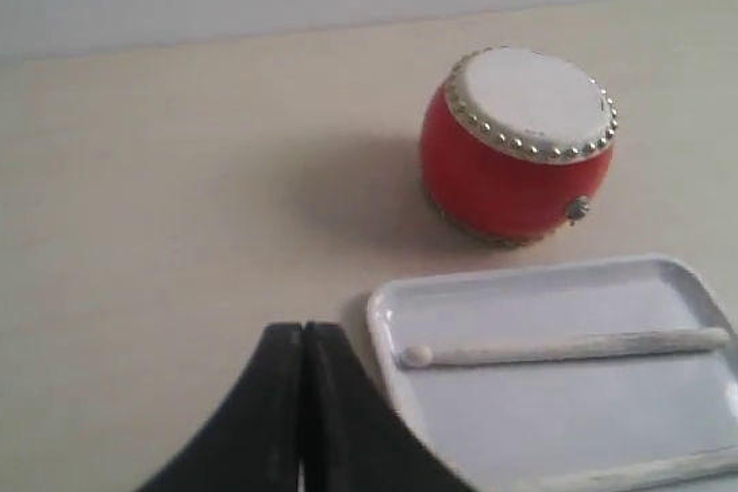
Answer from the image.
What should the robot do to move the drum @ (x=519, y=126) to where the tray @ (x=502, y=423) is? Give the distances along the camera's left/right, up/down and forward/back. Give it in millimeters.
left: 22 mm, then down: 189 mm, then back: 33 mm

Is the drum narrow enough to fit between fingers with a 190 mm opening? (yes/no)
yes

